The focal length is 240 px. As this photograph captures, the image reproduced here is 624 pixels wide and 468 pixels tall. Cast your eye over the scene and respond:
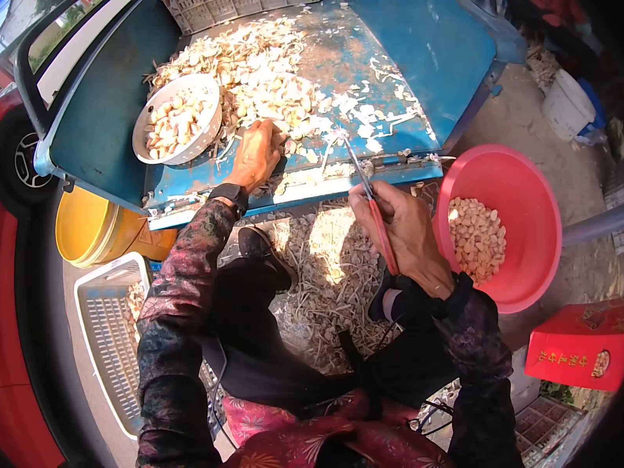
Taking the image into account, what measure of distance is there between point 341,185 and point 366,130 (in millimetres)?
114

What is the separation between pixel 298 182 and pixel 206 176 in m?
0.17

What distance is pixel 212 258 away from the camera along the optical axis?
0.923ft

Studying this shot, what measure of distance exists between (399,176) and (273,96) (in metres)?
0.28

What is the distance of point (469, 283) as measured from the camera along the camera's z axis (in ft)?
0.74

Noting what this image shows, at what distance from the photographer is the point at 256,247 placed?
2.227ft

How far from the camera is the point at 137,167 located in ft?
1.27

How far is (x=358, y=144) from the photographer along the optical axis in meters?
0.39

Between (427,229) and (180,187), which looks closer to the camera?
(427,229)

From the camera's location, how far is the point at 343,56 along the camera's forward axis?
17.51 inches

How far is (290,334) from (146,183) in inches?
22.48

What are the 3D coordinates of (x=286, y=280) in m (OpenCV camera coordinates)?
(-0.070, 0.131, 0.671)

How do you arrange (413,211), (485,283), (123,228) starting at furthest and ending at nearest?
(485,283)
(123,228)
(413,211)

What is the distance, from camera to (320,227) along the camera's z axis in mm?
738

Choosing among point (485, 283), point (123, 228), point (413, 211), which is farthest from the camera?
point (485, 283)

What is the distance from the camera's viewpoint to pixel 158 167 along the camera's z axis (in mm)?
417

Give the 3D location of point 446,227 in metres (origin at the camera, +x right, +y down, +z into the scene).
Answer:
(0.263, -0.011, 0.415)

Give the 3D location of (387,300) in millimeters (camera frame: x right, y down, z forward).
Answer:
(201, 174, 593)

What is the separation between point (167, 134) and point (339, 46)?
449 mm

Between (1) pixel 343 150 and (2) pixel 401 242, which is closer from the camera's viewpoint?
(2) pixel 401 242

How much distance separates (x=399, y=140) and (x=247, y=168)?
0.886 feet

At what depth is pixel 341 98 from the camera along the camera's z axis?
0.41m

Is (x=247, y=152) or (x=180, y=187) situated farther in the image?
(x=180, y=187)
